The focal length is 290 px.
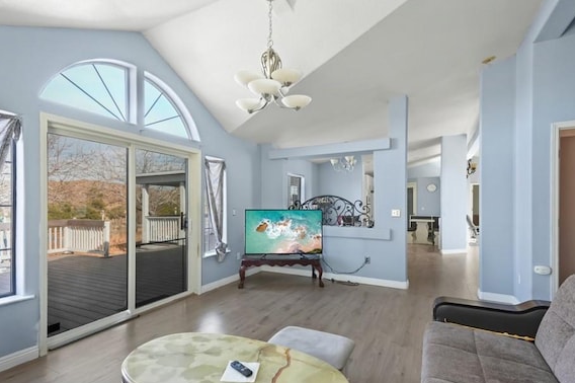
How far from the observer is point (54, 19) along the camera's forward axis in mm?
2550

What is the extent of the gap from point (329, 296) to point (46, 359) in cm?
334

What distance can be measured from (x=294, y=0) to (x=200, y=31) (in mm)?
1167

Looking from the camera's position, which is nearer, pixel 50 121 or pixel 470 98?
pixel 50 121

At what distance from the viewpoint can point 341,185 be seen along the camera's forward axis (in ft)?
35.6

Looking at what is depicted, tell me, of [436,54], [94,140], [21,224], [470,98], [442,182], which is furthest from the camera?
[442,182]

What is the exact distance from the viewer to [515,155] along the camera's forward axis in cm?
408

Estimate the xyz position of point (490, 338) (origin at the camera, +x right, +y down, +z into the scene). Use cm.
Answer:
(131, 96, 196)

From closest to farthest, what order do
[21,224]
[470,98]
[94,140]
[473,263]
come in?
[21,224], [94,140], [470,98], [473,263]

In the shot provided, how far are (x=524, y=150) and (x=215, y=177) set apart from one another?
4.20 m

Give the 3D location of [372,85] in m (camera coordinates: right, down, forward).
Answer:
(1.24, -1.56, 4.48)

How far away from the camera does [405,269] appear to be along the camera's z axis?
4812 millimetres

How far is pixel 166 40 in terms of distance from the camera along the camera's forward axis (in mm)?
3674

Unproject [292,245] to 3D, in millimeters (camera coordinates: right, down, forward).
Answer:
(68, 931, 5020)

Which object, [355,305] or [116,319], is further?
[355,305]

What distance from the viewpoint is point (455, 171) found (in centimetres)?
821

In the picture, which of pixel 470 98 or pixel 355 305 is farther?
pixel 470 98

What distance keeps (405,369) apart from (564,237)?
8.56 feet

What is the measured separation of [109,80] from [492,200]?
5207 millimetres

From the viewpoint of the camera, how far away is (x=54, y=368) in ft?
7.65

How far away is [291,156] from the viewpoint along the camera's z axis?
19.0 feet

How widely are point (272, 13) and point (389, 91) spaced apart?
7.75 feet

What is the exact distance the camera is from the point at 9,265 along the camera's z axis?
2461 millimetres
